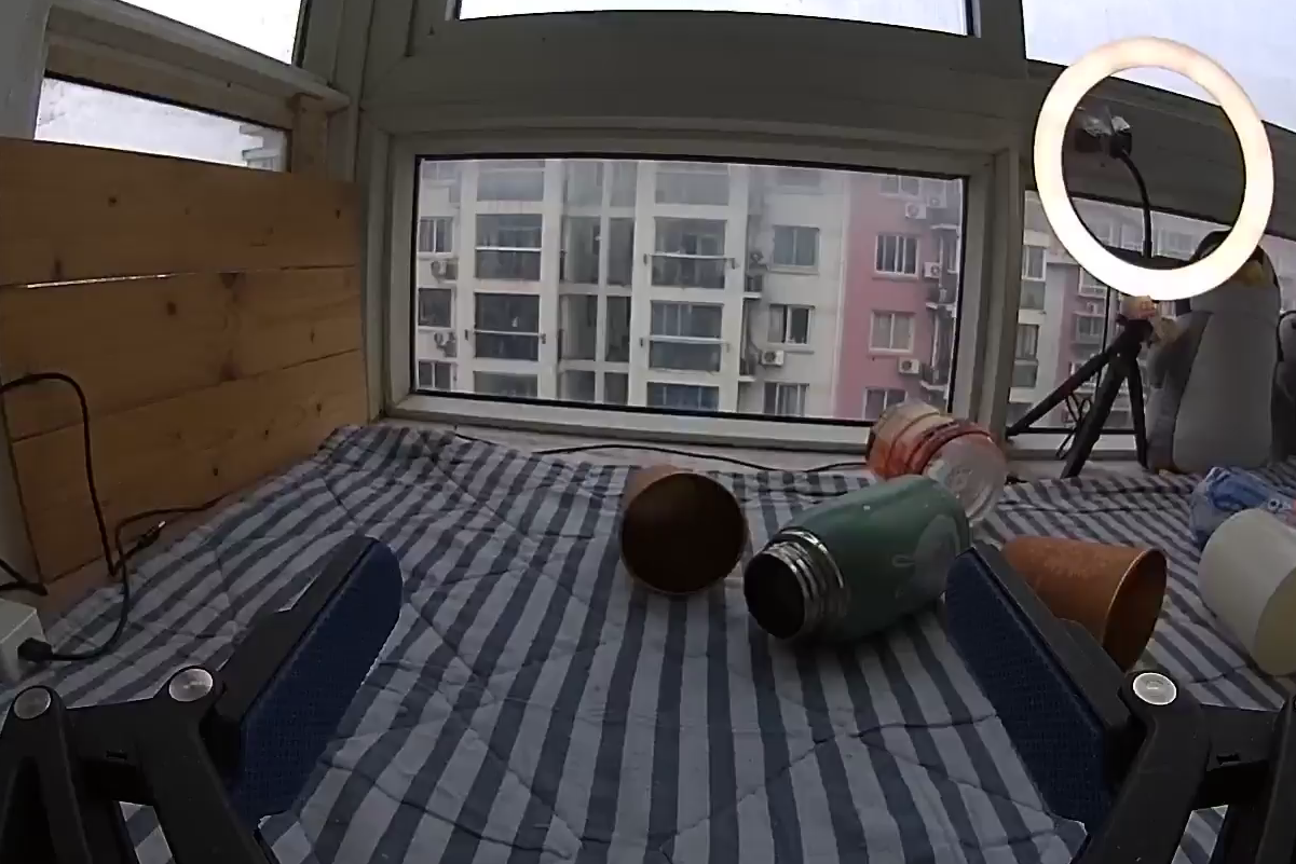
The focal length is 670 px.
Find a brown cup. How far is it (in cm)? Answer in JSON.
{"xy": [680, 531], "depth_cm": 37.5}
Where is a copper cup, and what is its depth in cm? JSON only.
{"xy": [1099, 577], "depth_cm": 25.5}
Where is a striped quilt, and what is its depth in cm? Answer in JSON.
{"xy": [564, 744], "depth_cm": 23.0}
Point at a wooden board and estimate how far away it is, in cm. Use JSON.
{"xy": [176, 324], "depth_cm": 40.8}
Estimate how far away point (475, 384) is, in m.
0.782
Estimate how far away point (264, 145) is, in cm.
56.9
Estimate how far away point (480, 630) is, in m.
0.308
